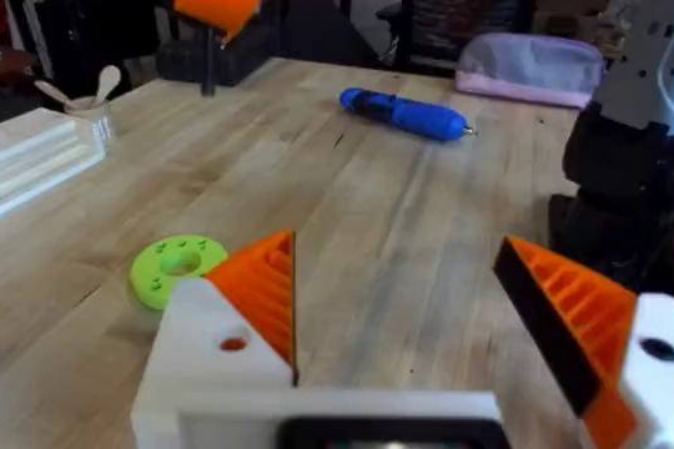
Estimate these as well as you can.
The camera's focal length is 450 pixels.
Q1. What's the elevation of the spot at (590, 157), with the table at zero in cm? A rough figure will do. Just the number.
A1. 12

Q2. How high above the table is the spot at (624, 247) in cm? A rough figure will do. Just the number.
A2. 4

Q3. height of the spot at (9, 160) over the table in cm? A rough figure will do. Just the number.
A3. 4

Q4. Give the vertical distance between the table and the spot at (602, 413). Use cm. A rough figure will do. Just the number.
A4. 21

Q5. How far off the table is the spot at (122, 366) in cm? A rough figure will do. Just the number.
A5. 0

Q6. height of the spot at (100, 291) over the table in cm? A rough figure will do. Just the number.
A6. 0

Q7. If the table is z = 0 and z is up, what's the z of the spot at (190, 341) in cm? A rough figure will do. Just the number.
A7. 22

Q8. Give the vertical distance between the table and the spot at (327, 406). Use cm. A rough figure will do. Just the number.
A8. 23

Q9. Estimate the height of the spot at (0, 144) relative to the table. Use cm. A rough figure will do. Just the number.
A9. 5

